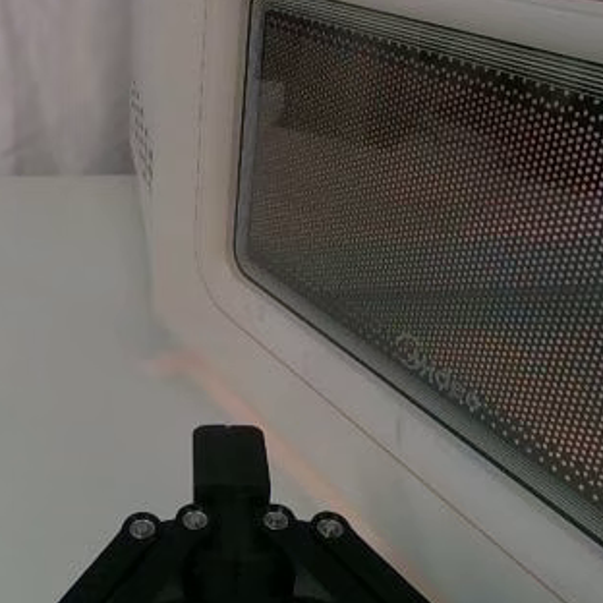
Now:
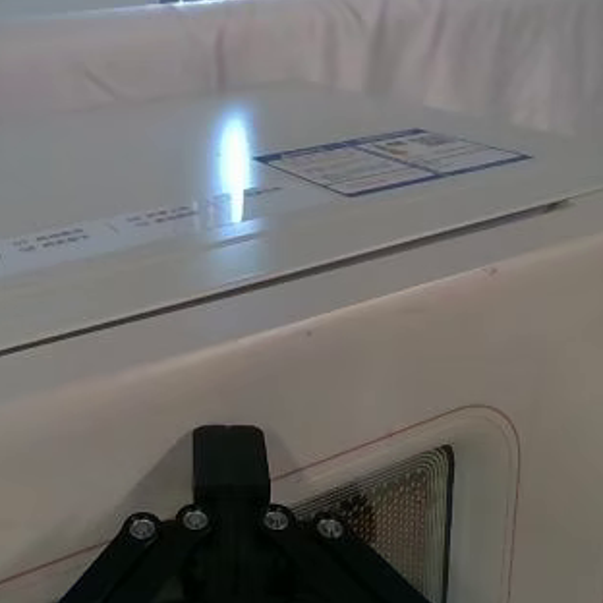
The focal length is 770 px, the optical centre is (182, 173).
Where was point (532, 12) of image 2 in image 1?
out of view
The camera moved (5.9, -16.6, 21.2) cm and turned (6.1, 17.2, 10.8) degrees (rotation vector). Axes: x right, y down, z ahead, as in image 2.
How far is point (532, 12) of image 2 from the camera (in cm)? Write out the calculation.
Same point in image 1: out of view, so can't triangulate
Estimated depth ≈ 66.6 cm
